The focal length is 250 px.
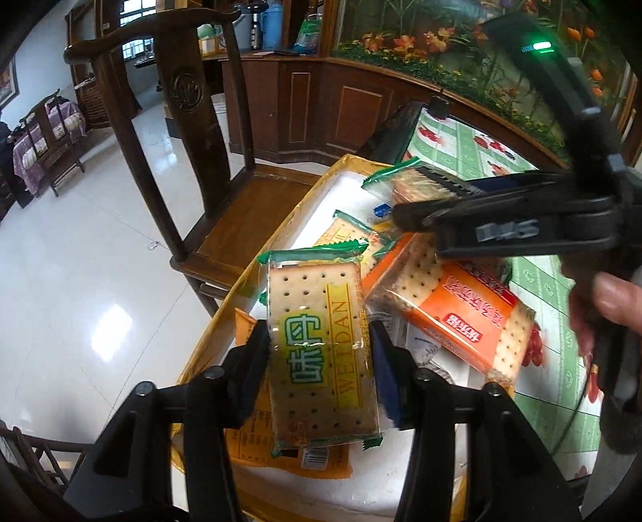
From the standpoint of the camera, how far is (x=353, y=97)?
1.131 m

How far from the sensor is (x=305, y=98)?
1.185 meters

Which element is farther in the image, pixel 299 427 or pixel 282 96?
pixel 282 96

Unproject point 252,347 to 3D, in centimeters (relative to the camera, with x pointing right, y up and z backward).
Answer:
(-2.6, -3.3, -9.2)

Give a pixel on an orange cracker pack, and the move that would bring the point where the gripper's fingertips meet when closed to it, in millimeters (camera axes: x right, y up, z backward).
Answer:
[454,309], offset (77, 10, 7)

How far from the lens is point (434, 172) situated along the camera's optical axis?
175 millimetres

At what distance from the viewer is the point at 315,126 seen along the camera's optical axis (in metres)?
1.367

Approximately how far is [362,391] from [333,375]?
0.015 meters

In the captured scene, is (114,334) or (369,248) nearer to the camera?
(369,248)

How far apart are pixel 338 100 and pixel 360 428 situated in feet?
4.864

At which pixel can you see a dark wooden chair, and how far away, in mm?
(193, 121), 393 mm

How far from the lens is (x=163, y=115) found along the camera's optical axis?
81.53 inches

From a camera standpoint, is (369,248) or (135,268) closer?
(369,248)

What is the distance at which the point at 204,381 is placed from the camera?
70mm

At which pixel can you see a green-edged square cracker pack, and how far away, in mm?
(317, 337), 106 mm

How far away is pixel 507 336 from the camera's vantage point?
11.5cm

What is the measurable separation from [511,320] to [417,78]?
1.341 meters

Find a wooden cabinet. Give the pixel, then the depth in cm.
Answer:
(341, 100), 117.2 cm

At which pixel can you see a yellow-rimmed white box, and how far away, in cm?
[305, 201], 18.9 cm

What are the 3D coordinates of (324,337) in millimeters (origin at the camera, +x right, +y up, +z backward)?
(3, -32, -105)

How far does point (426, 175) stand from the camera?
6.76 inches
